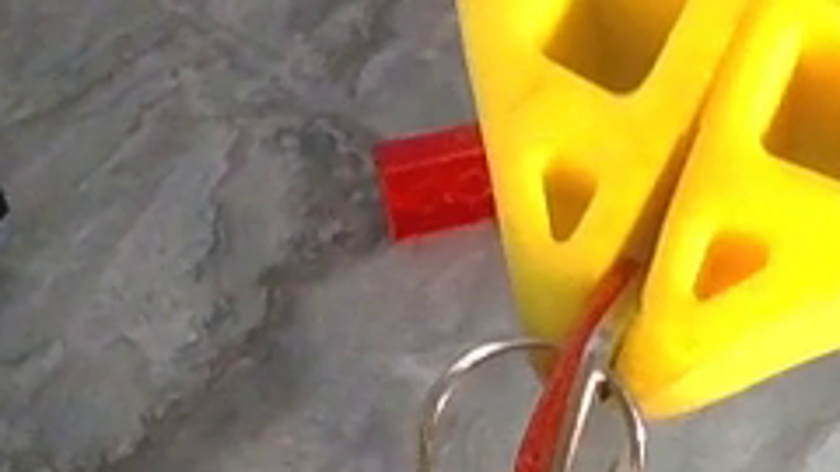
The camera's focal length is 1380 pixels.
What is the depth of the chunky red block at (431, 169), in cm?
49.3
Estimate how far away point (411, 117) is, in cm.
57.3
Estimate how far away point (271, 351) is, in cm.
45.1
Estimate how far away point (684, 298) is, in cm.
10.6
